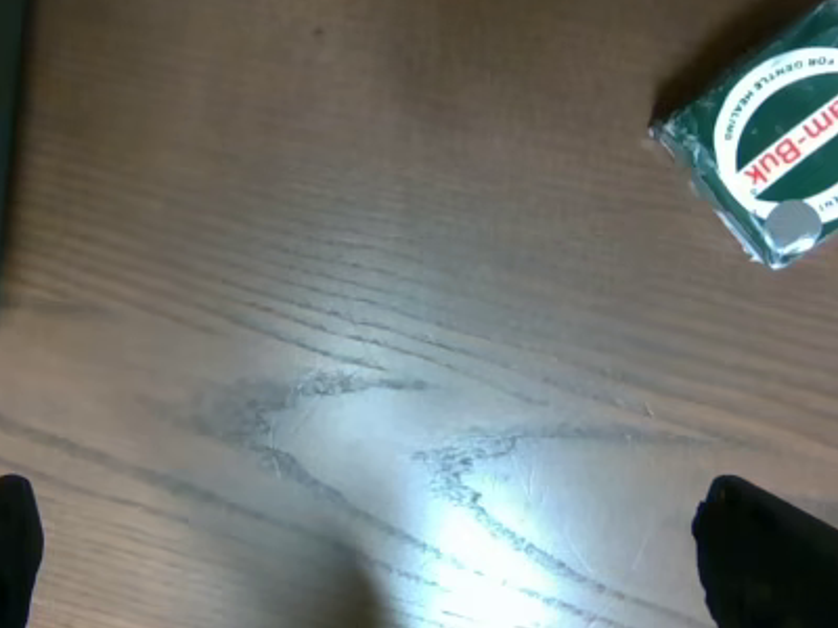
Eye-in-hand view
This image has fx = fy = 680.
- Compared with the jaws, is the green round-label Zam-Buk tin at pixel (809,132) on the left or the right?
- I'd say right.
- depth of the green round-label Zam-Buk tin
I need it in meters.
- Around 0.214 meters.
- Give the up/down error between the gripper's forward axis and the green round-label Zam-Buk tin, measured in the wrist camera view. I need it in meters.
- Moving 0.019 meters up aligns it.
